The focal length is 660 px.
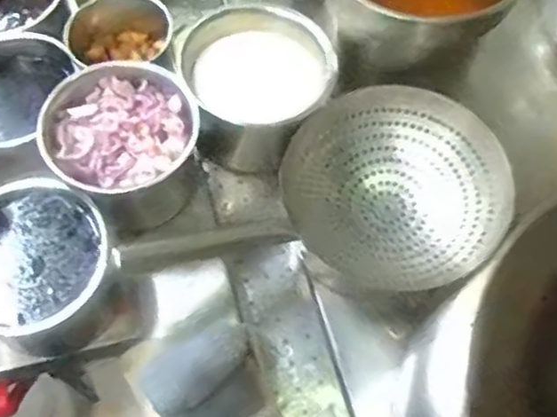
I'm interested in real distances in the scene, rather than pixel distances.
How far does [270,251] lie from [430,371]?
8.57 inches

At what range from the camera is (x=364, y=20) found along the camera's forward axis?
29.99 inches

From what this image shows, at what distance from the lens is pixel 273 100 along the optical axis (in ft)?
2.465

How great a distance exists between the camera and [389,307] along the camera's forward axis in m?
0.754

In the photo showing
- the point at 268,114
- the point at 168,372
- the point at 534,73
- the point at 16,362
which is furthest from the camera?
the point at 534,73

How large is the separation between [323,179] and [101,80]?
0.276 metres

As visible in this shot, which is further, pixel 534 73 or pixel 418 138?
pixel 534 73

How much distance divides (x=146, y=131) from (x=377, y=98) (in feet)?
0.898

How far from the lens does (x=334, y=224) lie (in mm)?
774

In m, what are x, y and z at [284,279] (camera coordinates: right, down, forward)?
(0.007, 0.082, 0.765)

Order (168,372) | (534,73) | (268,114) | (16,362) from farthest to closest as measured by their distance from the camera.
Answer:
(534,73)
(268,114)
(16,362)
(168,372)

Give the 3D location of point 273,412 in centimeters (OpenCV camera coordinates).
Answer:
(-0.5, 19.5, 63.7)

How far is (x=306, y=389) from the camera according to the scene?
27.60 inches

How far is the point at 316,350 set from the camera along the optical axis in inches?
28.59

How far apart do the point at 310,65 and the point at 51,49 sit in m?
0.313

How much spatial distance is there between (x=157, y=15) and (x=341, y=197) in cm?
33.9

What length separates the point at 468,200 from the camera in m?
0.750

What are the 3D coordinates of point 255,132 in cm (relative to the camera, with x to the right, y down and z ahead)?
(-2.8, -9.3, 81.0)

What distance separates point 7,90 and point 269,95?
33.2cm

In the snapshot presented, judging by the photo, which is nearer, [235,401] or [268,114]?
[235,401]

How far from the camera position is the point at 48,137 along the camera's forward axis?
26.85 inches

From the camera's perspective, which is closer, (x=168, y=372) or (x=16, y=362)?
(x=168, y=372)

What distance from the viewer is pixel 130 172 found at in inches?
26.67
